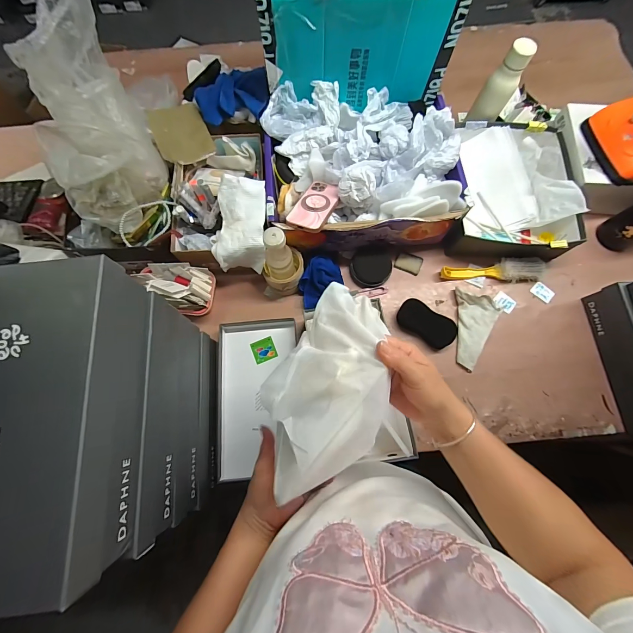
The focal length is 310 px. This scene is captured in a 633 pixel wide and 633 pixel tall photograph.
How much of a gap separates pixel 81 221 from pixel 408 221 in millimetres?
673

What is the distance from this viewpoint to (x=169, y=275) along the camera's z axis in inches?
25.02

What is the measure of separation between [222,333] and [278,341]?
12.3cm

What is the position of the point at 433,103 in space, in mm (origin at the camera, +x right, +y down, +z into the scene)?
(259, -475, 660)

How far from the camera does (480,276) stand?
27.90 inches

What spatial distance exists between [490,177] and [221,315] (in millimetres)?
713

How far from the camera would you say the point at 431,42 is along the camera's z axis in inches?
21.25

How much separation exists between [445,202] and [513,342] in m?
0.34

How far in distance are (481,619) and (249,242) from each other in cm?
56.9

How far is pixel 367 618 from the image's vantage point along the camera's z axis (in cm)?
22.8

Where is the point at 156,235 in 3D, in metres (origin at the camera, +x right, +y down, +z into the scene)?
(-0.328, -0.167, 0.615)

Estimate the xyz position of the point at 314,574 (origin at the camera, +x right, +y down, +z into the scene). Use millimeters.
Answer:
(-2, 207, 258)

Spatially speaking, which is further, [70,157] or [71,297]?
[70,157]

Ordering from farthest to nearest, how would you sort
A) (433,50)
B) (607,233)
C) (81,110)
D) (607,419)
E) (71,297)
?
(607,233), (607,419), (433,50), (81,110), (71,297)

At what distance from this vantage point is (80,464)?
0.27 meters

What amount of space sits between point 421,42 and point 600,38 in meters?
0.74

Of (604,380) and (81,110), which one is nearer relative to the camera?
(81,110)

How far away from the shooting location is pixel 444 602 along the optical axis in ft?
0.73

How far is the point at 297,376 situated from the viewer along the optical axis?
0.35 meters

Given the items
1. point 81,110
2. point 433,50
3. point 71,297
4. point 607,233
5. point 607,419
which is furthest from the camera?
point 607,233

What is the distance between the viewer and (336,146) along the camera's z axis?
61.4 cm

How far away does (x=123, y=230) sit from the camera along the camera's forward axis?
622 mm
